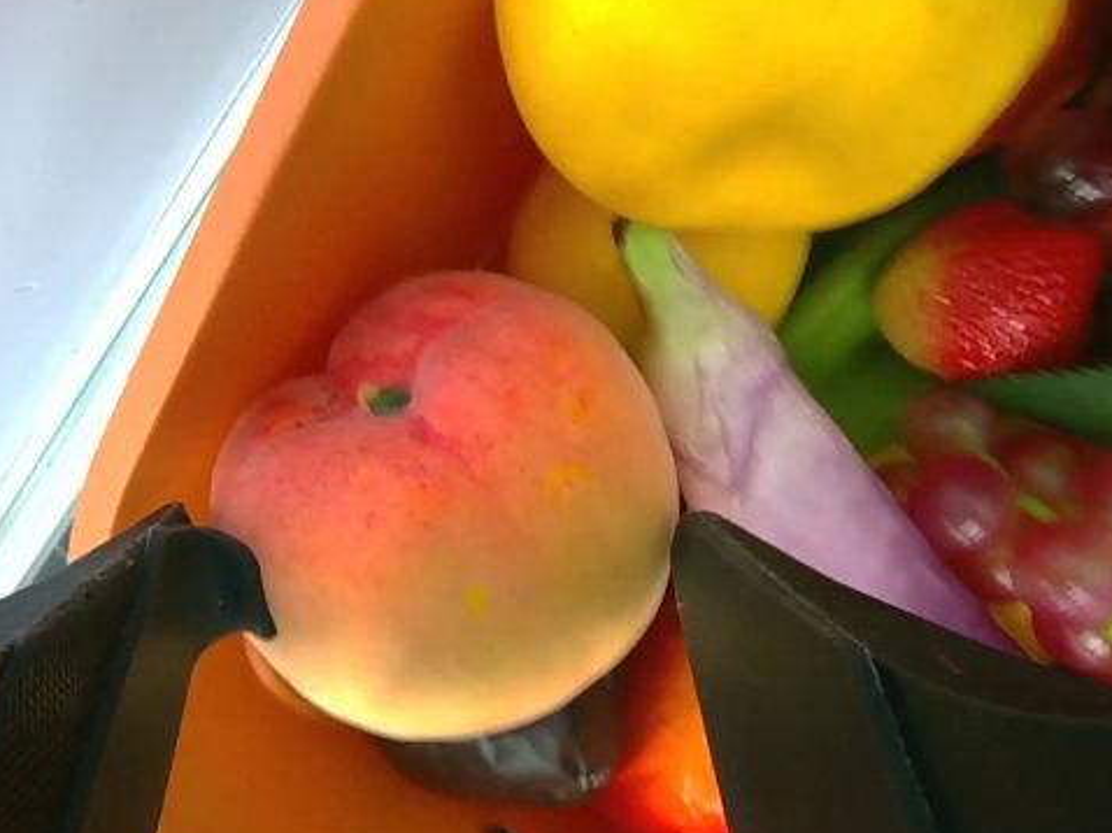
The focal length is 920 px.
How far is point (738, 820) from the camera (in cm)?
11.7
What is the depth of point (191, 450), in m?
0.160
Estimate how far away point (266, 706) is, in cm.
19.8
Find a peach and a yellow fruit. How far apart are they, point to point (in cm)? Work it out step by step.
Peach: at (452, 499), depth ≈ 13.2 cm
Yellow fruit: at (768, 43), depth ≈ 11.8 cm
Difference in the image plane ≈ 7.3 cm
Depth difference = 13.2 - 11.8 = 1.4 cm
Straight-line distance = √(difference in the image plane² + depth difference²) = √(7.3² + 1.4²) = 7.4 cm
